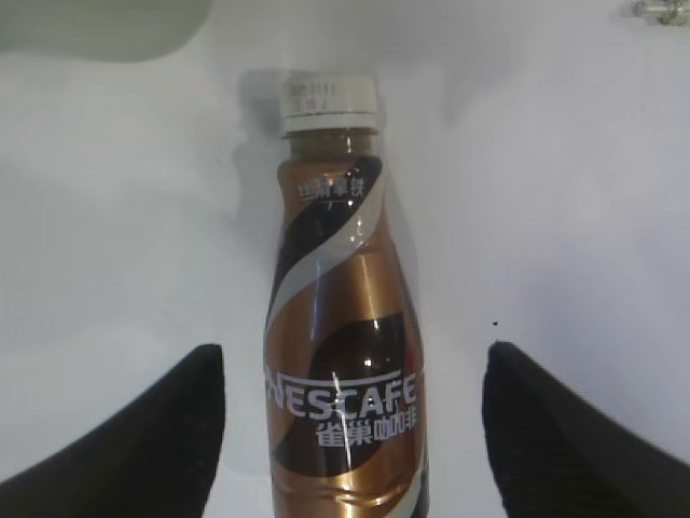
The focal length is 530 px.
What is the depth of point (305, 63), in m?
0.203
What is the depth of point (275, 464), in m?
0.186
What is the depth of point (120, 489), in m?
0.069
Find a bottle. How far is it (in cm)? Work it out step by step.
Position in the image: (343, 358)
Edges: (271, 299), (408, 293)
Size in the image = sqrt((408 - 271)**2 + (299 - 293)**2) = 137 px
Physical size ~ 4.7 cm
Depth = focal length * physical size / size in the image = 530 * 4.7 / 137 = 18.2 cm
